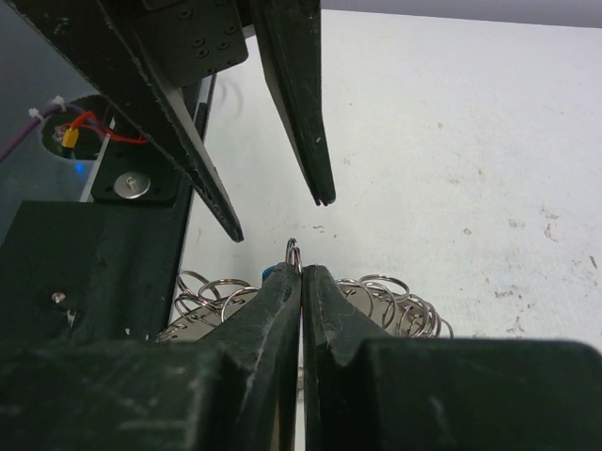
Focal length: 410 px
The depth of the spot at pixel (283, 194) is fourteen inches.
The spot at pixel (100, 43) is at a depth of five inches.
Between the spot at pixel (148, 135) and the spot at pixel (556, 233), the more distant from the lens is the spot at pixel (556, 233).
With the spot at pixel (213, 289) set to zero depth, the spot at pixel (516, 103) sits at six inches.
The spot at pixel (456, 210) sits fourteen inches from the camera.
